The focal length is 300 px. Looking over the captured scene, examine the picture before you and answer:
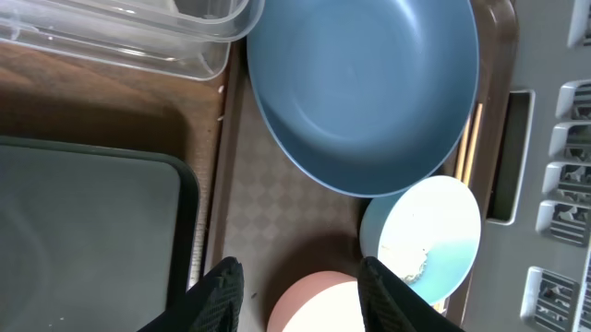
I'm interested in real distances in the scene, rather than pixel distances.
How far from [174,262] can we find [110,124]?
10.7 cm

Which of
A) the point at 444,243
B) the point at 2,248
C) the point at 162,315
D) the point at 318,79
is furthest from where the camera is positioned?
the point at 444,243

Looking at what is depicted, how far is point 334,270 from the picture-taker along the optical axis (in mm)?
280

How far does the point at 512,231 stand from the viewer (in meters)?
0.33

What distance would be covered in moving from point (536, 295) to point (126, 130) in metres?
0.41

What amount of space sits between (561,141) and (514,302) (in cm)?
17.7

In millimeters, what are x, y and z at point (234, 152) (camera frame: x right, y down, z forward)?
(-49, -11, 231)

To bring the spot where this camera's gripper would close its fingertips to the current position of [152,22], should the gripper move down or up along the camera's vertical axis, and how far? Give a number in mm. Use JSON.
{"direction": "up", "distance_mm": 92}

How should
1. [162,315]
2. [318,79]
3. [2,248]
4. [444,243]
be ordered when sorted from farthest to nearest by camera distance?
[444,243], [318,79], [2,248], [162,315]

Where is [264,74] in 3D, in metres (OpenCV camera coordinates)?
(-0.025, -0.071, 0.230)

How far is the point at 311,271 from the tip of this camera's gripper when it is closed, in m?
0.19

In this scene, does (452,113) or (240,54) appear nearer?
(240,54)

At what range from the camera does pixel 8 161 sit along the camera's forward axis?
0.18 meters

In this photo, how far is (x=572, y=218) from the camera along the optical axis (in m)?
0.29

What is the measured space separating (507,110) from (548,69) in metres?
0.05

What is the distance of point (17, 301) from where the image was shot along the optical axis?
0.19 metres

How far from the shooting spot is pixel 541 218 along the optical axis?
30.5 cm

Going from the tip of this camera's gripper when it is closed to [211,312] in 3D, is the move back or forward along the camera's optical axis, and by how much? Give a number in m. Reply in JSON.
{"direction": "back", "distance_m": 0.023}

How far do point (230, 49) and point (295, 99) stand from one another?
0.06 metres

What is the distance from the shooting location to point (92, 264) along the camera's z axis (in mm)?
202

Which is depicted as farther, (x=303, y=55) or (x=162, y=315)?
(x=303, y=55)

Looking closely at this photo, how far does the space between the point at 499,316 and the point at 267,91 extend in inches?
13.86

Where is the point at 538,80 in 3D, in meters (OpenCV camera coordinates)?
(0.254, -0.091, 0.312)

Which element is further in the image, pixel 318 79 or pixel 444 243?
pixel 444 243

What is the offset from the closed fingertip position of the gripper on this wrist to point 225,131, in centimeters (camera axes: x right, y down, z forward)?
(-5.3, -6.0, 13.1)

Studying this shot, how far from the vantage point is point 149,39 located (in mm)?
193

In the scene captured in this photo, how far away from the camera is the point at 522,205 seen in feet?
1.04
